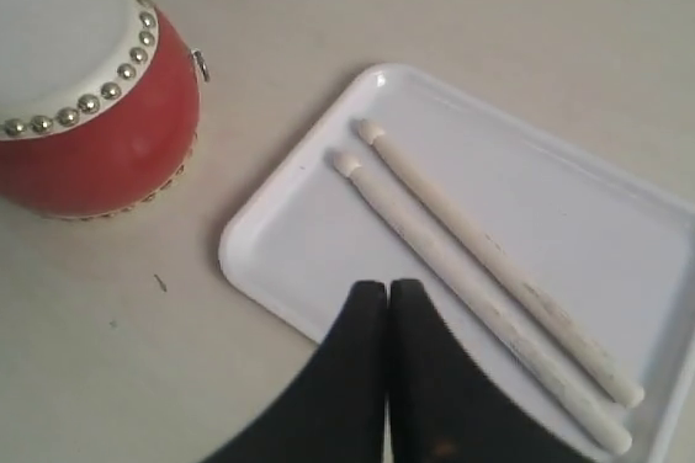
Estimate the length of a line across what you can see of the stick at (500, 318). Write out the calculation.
Physical span ≈ 23.3 cm
Edge pixels: (340, 152), (626, 450)
Span in the image = √((626 - 340)² + (450 - 152)²) = 413 px
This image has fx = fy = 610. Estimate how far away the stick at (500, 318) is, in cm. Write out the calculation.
Depth = focal length · physical span / span in the image = 610 · 23.3 / 413 = 34.4 cm
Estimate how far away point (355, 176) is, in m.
0.394
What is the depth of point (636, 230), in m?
0.377
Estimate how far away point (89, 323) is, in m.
0.346
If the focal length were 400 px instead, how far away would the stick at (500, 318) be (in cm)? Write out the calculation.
Depth = focal length · physical span / span in the image = 400 · 23.3 / 413 = 22.6 cm
